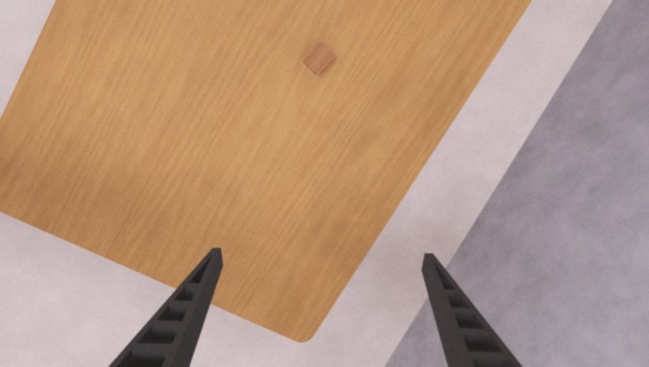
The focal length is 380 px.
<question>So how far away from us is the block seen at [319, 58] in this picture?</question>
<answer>0.375 m</answer>
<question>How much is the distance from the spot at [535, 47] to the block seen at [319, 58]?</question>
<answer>0.239 m</answer>
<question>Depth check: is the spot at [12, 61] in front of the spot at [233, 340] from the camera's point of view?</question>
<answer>yes</answer>
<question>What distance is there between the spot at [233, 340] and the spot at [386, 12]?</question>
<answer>0.399 m</answer>
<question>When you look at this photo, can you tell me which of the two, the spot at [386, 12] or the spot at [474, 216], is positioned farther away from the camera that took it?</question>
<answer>the spot at [474, 216]</answer>
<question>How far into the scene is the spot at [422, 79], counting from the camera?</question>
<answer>0.405 m</answer>
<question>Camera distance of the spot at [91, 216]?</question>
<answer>0.390 m</answer>
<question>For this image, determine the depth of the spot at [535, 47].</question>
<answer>0.415 m</answer>
